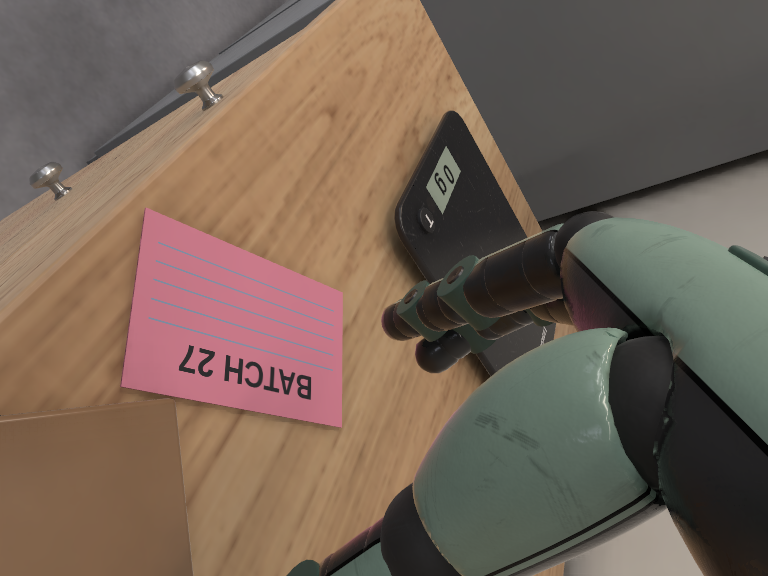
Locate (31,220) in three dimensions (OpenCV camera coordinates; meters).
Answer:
(-0.337, -0.065, 0.604)

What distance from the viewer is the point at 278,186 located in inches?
13.38

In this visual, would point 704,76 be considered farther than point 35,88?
No

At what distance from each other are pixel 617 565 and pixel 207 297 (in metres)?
0.416

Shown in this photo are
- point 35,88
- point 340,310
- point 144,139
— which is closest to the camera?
point 340,310

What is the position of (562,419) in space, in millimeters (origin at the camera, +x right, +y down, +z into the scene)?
(21, 16, 75)

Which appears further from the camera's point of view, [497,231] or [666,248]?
[497,231]

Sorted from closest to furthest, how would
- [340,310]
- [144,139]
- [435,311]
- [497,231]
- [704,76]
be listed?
[435,311] → [340,310] → [497,231] → [144,139] → [704,76]

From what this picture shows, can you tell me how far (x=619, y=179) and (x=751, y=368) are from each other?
0.876 m

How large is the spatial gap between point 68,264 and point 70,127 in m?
1.084

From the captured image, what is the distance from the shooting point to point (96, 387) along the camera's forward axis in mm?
231

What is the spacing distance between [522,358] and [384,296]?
31.2 cm

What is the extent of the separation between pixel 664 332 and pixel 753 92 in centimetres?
82.3

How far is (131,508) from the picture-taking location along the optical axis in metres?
0.181

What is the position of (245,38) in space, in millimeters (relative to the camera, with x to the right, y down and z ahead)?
(-296, -533, 1349)

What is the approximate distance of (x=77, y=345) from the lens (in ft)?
0.751

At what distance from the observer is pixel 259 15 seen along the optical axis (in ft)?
5.612

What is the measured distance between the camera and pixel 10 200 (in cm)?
104.8

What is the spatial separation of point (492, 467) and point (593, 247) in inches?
1.63

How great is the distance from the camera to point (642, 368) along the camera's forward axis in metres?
0.074

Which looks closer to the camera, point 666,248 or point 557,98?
point 666,248

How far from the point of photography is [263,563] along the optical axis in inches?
10.73

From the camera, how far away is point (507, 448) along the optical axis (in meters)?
0.078
